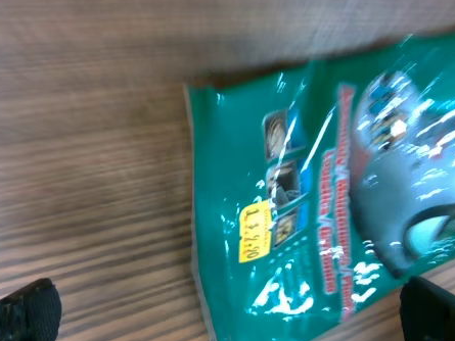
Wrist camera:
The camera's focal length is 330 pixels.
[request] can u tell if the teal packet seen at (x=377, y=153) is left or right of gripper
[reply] right
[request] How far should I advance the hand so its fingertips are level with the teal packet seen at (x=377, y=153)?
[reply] 58 mm
